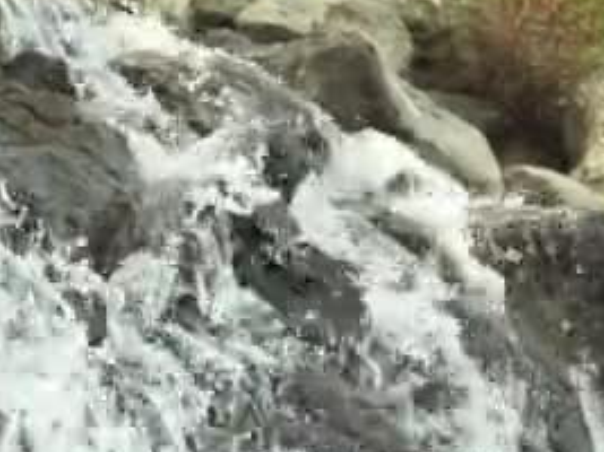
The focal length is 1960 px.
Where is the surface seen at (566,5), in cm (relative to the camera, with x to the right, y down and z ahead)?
(147, -123, 1097)

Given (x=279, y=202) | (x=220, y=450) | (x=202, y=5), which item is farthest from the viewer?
(x=202, y=5)

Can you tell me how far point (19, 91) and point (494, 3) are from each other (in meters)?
5.32

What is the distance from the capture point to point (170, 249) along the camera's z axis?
18.8 feet

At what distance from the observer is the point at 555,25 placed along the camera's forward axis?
10.8 meters

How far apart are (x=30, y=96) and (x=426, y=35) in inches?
226

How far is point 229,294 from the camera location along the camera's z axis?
229 inches

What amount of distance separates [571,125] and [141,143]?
4858 mm

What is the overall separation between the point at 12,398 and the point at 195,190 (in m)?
1.52

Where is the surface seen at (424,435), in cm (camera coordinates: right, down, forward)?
(36, 61, 571)

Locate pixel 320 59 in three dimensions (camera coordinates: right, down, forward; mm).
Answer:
(77, -716, 8462)

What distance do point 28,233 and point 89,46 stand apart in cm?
281

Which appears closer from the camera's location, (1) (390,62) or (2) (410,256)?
(2) (410,256)

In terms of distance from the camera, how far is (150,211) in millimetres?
5815

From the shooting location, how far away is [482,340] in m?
6.24

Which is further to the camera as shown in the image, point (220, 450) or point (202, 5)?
point (202, 5)

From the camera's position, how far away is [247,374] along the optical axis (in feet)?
17.4

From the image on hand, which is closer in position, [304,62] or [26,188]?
[26,188]

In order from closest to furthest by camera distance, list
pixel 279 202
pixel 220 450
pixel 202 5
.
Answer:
1. pixel 220 450
2. pixel 279 202
3. pixel 202 5

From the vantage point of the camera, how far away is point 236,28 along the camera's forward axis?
10.1 m

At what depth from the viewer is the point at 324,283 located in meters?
6.11

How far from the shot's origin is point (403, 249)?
7.01 metres

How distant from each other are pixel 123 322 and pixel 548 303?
2.24m
